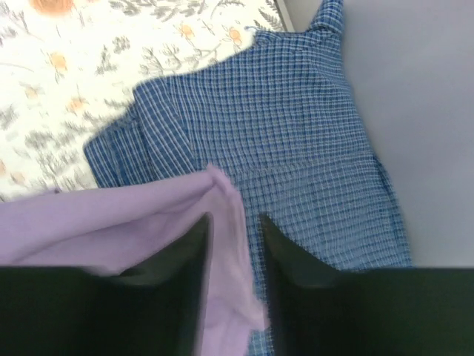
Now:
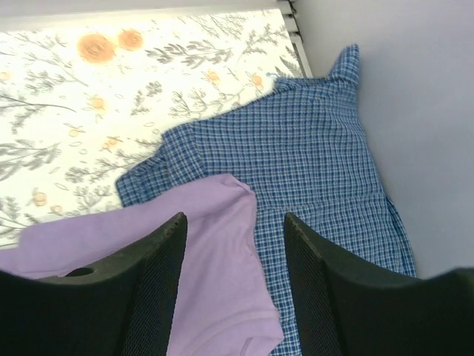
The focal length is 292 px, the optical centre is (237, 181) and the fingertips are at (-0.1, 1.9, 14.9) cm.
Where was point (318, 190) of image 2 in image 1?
[303, 150]
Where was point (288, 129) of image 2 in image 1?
[270, 84]
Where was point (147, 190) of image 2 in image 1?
[120, 155]
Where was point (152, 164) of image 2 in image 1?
[124, 125]
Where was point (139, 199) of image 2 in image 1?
[111, 166]
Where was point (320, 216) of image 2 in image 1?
[306, 176]
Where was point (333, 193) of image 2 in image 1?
[319, 152]
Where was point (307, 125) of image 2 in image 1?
[290, 79]
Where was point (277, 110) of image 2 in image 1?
[257, 64]
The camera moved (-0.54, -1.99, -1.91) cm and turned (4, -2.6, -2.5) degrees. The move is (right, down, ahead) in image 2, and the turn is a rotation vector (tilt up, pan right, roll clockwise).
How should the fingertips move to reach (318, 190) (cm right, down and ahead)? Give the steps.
Match in image 1: (303, 150)
Lens distortion: small
Without the rotation = (303, 150) rotated by (-4, 2.6, 2.5) degrees = (318, 173)
Shift in y = 173 − 190 = -17 px
Pixels from centre = 173 − 181 = -8 px
Depth = (focal length × move down − pixels from centre × move ahead) / shift = (292 × (-1.99) − (-8) × (-1.91)) / (-17) = (-581.08 − 15.28) / (-17) = -596.36 / (-17) = 35.1 cm
Right of the camera = (x − centre x) × depth / focal length = (318 − 237) × 35.1 / 292 = 9.7 cm
Down from the camera = (y − centre y) × depth / focal length = (190 − 181) × 35.1 / 292 = 1.1 cm
From the fingertips = (right, down, depth) − fingertips = (9.7, 1.1, 35.1) − (-0.1, 1.9, 14.9) = (9.8, -0.8, 20.2) cm
Between the fingers? no
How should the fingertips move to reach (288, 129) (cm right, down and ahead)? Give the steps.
Match in image 1: (270, 84)
Lens distortion: small
Without the rotation = (270, 84) rotated by (-4, 2.6, 2.5) degrees = (286, 107)
Shift in y = 107 − 129 = -22 px
Pixels from centre = 107 − 181 = -74 px
Depth = (focal length × move down − pixels from centre × move ahead) / shift = (292 × (-1.99) − (-74) × (-1.91)) / (-22) = (-581.08 − 141.34) / (-22) = -722.42 / (-22) = 32.8 cm
Right of the camera = (x − centre x) × depth / focal length = (288 − 237) × 32.8 / 292 = 5.7 cm
Down from the camera = (y − centre y) × depth / focal length = (129 − 181) × 32.8 / 292 = -5.8 cm
From the fingertips = (right, down, depth) − fingertips = (5.7, -5.8, 32.8) − (-0.1, 1.9, 14.9) = (5.8, -7.7, 17.9) cm
Between the fingers? no
